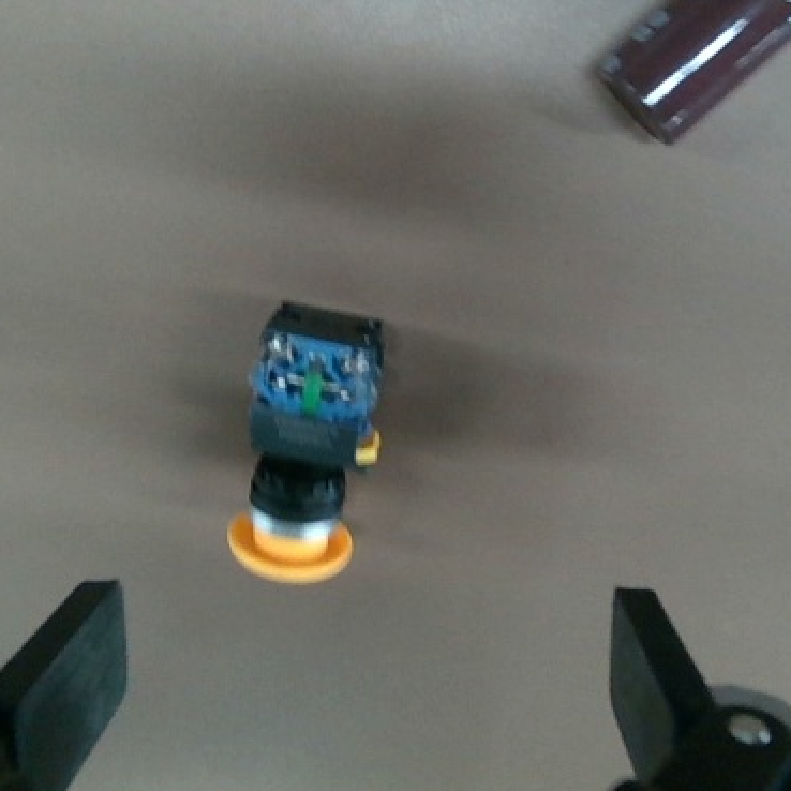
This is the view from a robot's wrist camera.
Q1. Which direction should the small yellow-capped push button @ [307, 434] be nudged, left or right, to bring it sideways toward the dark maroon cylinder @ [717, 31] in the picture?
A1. right

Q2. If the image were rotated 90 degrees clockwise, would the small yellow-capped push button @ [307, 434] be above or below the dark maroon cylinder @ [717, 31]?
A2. above

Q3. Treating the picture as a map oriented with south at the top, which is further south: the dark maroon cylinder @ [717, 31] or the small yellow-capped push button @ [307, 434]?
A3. the dark maroon cylinder

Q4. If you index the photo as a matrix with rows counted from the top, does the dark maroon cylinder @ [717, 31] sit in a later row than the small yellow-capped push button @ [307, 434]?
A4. no

